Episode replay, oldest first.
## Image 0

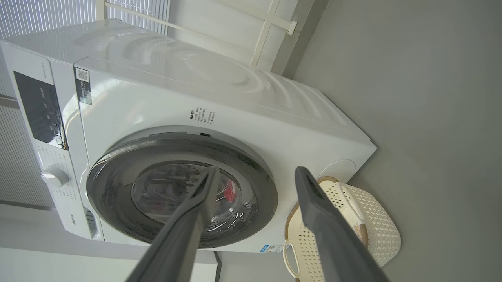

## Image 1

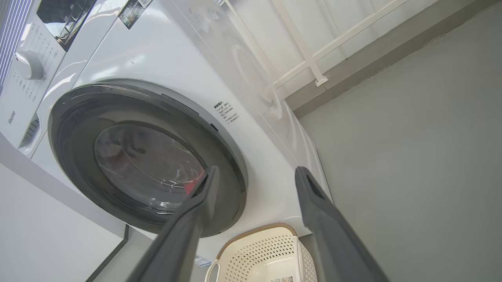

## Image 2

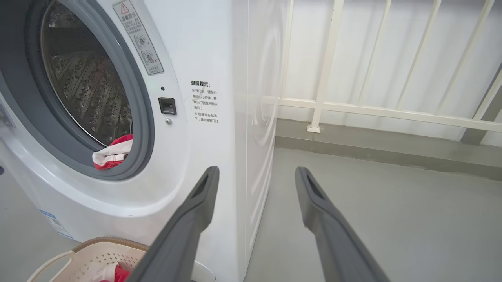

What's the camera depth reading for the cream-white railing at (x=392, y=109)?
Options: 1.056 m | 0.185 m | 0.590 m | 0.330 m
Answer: 1.056 m
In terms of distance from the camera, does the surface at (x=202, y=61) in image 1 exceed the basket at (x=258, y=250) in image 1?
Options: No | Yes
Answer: No
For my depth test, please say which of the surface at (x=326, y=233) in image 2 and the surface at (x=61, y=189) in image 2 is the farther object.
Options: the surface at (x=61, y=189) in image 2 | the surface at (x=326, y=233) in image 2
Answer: the surface at (x=61, y=189) in image 2
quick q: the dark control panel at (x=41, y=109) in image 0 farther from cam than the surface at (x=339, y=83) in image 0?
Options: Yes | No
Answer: No
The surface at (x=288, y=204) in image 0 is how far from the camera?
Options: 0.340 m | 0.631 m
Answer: 0.631 m
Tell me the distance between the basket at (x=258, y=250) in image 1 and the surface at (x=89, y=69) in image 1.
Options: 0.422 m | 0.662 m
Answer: 0.662 m
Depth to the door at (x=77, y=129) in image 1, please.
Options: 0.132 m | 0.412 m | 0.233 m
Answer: 0.412 m
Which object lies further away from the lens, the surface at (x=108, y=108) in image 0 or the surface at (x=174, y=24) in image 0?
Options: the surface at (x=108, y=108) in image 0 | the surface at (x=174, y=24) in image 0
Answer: the surface at (x=174, y=24) in image 0
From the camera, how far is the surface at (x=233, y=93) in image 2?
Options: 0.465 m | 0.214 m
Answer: 0.214 m
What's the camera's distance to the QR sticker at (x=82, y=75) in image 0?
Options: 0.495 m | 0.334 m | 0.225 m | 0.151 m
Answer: 0.334 m
